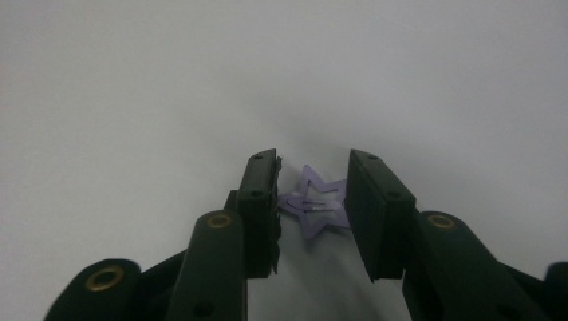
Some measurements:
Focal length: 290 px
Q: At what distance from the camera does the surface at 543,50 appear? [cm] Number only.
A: 14.8
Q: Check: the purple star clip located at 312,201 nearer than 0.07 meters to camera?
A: No.
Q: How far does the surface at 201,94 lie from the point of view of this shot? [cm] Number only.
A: 13.4
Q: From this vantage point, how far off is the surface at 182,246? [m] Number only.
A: 0.104
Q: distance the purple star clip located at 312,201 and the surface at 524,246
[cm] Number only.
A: 7.8
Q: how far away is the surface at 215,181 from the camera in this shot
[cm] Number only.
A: 11.5
